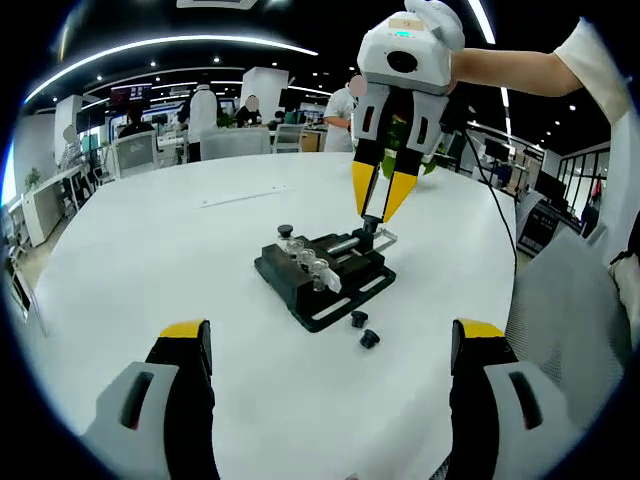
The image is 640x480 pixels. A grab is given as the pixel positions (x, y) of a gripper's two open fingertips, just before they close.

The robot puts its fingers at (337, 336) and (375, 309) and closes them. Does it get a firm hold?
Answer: Yes

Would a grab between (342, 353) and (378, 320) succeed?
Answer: No

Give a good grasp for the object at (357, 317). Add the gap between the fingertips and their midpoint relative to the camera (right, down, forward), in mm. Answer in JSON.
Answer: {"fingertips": [[329, 325], [383, 316]], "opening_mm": 63, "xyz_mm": [32, 97, 212]}

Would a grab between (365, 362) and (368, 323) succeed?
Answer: No

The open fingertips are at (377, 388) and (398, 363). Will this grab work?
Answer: No

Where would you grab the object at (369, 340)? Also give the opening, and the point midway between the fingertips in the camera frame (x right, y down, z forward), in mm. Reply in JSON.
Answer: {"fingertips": [[355, 352], [377, 332]], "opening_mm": 36, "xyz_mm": [39, 111, 188]}

